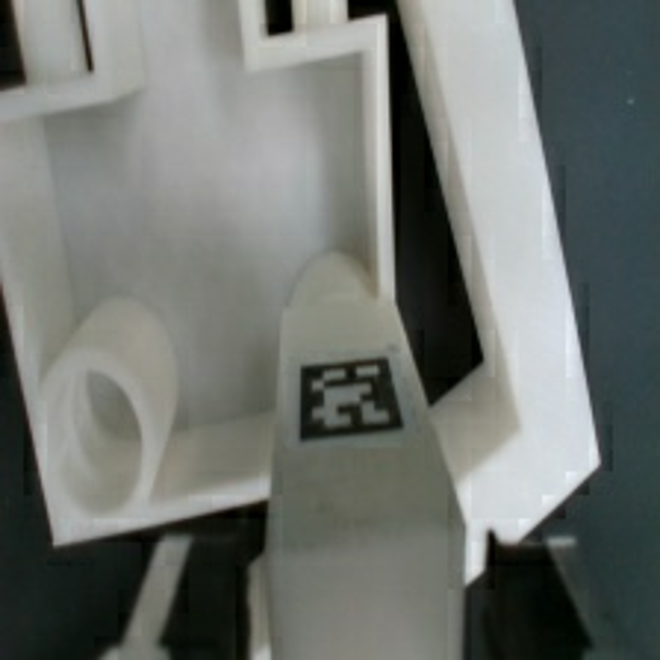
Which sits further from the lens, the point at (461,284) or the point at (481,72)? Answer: The point at (461,284).
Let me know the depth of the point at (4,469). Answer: 16.0 cm.
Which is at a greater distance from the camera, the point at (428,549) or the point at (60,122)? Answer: The point at (60,122).
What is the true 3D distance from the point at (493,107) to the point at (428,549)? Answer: 7.4 cm.
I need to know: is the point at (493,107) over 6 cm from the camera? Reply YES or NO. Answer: YES.
